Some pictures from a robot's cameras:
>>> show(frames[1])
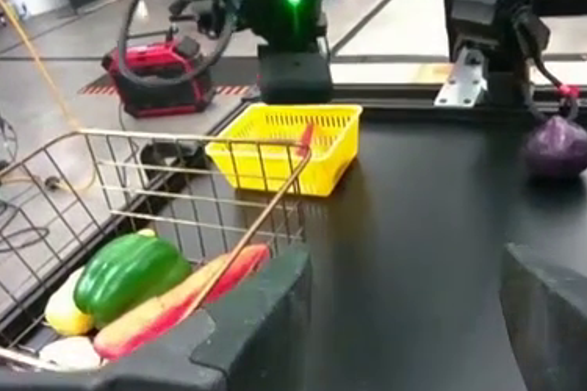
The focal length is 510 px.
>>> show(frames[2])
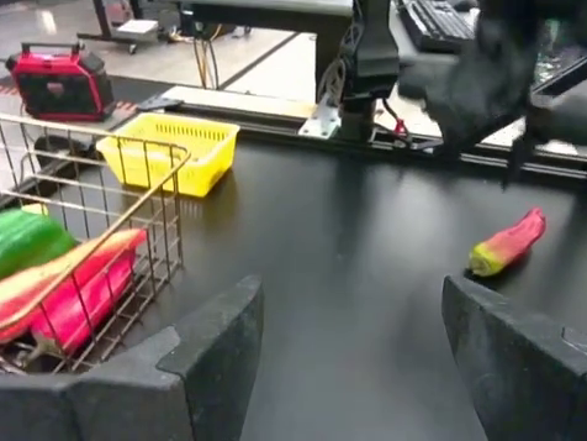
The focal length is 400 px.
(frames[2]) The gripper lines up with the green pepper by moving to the left.
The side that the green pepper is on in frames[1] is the left.
